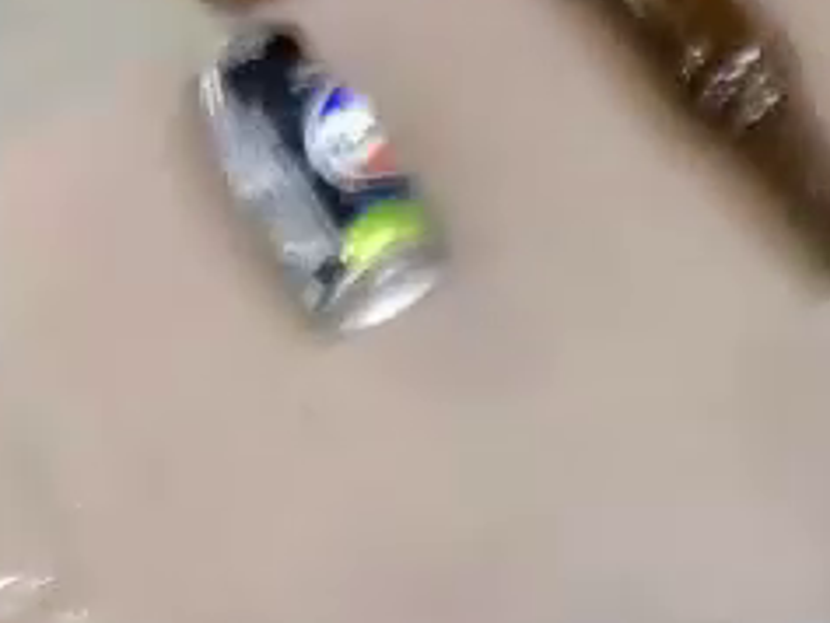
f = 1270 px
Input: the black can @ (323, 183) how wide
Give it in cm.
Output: 5.8
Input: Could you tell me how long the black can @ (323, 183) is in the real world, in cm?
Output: 12.1
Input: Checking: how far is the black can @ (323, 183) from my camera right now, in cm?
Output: 43.5
